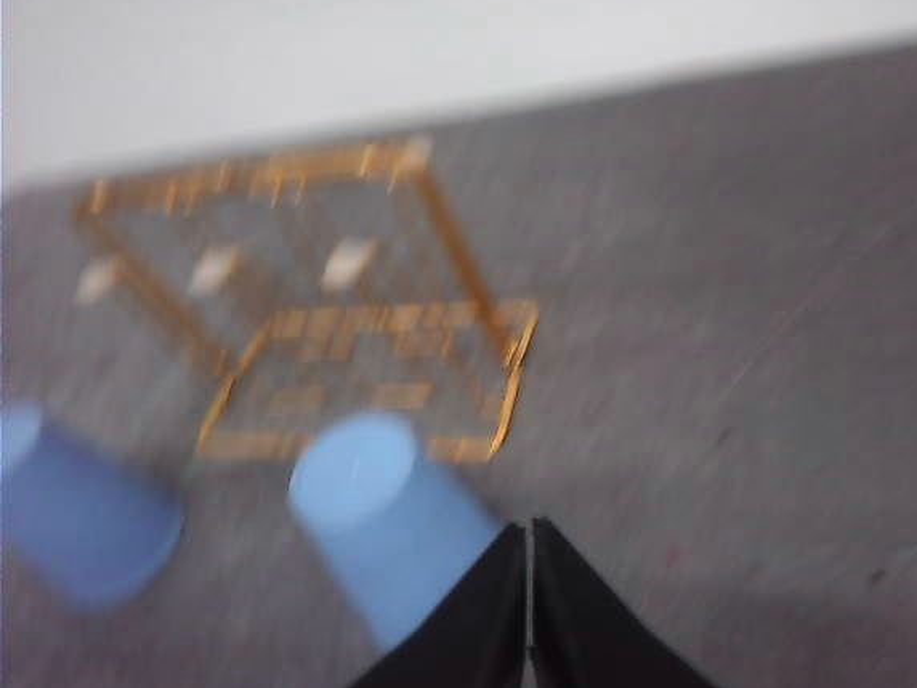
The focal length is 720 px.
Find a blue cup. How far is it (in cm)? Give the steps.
Position in the image: (393, 523)
Edges: (327, 569), (440, 465)
Apparent size = √((440 - 327)² + (569 - 465)²) = 154 px
Actual size ≈ 6.6 cm
Depth = focal length × actual size / apparent size = 720 × 6.6 / 154 = 30.9 cm
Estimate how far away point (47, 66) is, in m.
0.84
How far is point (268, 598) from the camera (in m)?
0.41
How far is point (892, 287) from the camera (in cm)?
44.6
